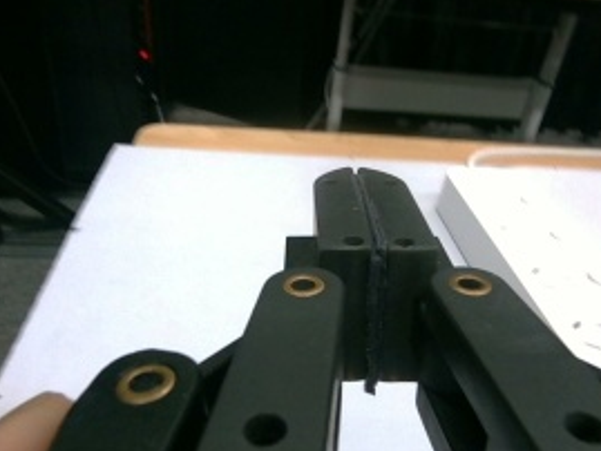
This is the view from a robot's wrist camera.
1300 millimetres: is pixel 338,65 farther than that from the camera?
Yes.
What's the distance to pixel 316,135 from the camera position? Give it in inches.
20.5 inches.
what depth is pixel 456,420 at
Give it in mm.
77 millimetres.
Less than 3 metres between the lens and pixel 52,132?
Yes.
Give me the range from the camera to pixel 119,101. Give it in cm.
148.5 centimetres.
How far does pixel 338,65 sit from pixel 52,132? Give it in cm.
92.9 centimetres.
